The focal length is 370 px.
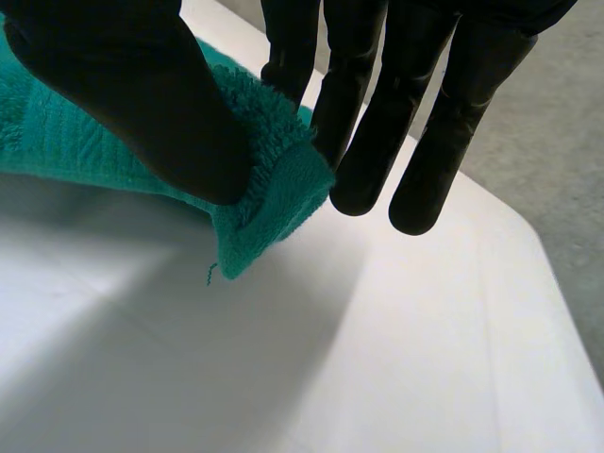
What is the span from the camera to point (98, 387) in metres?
0.129

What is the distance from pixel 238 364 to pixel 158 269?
2.31 inches

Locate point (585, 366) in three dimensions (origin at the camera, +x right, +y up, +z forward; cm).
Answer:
(26.2, -13.1, 33.7)

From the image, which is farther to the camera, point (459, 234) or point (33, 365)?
point (459, 234)

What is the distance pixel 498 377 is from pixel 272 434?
182 millimetres

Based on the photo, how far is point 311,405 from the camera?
0.542 feet

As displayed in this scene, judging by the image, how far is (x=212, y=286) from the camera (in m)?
0.186

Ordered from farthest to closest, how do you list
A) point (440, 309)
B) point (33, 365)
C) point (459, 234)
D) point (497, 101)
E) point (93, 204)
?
point (497, 101) → point (459, 234) → point (440, 309) → point (93, 204) → point (33, 365)

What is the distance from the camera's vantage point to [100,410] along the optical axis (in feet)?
0.410

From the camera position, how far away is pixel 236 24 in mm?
588

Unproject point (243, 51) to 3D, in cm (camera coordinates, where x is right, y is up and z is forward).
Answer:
(-8.0, 25.1, 53.9)

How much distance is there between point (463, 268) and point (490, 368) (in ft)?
0.349

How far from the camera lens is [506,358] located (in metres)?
0.274

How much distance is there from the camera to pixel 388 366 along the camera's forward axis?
20.5cm

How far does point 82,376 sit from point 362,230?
0.712ft

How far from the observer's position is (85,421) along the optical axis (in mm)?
121

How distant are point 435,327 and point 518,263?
24.3 centimetres

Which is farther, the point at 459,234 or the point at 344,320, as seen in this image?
the point at 459,234

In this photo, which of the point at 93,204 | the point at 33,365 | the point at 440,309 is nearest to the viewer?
the point at 33,365

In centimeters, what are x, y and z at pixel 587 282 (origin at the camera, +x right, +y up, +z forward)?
(48.2, -9.9, 61.4)

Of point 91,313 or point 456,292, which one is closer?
point 91,313

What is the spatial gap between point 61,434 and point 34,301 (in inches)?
1.99

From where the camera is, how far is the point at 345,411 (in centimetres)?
17.2
